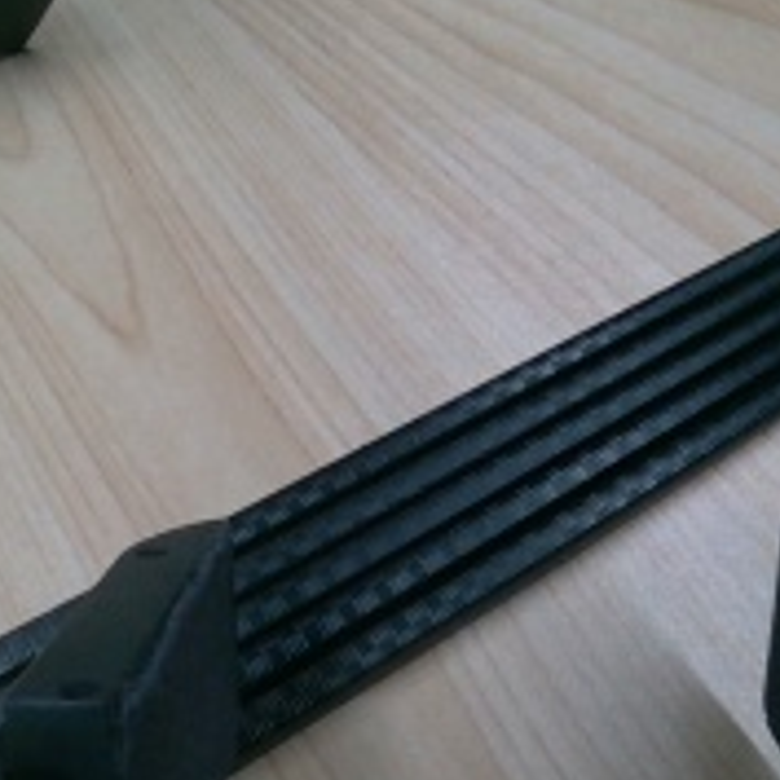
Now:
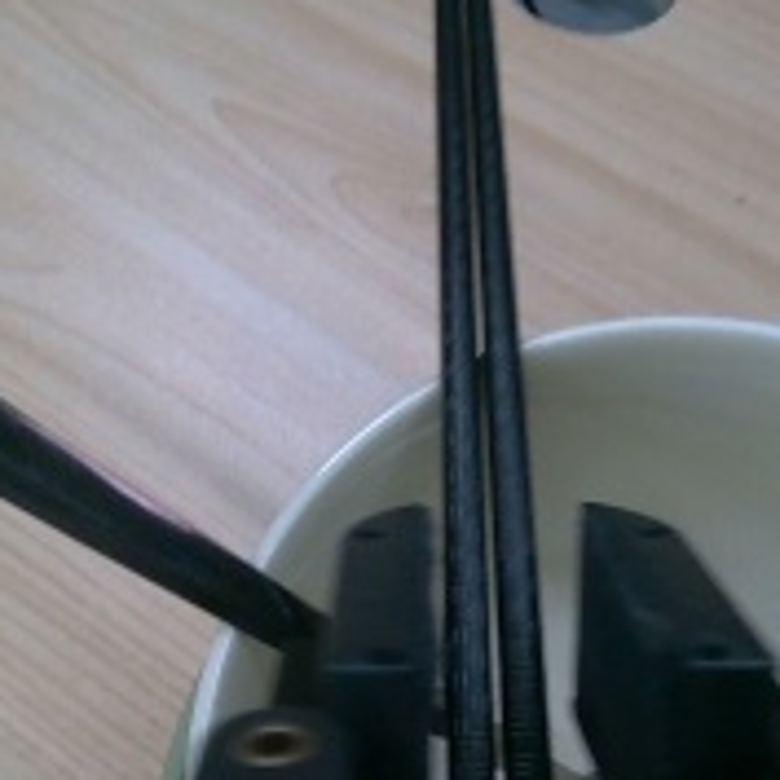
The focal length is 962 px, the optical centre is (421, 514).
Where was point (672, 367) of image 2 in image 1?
out of view
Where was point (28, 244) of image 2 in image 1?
out of view
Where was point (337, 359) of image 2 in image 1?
out of view
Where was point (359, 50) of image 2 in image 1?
out of view
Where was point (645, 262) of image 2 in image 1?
out of view
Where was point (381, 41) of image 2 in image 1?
out of view
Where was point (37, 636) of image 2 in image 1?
out of view
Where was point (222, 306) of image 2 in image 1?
out of view
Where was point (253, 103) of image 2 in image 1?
out of view
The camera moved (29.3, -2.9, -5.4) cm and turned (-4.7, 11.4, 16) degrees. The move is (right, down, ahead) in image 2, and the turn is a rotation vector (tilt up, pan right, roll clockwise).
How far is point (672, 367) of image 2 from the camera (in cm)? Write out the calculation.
Match in image 1: out of view, so can't triangulate
Depth by eye ≈ 13.3 cm
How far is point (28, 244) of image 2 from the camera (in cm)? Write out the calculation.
Match in image 1: out of view, so can't triangulate
Depth by eye ≈ 22.1 cm
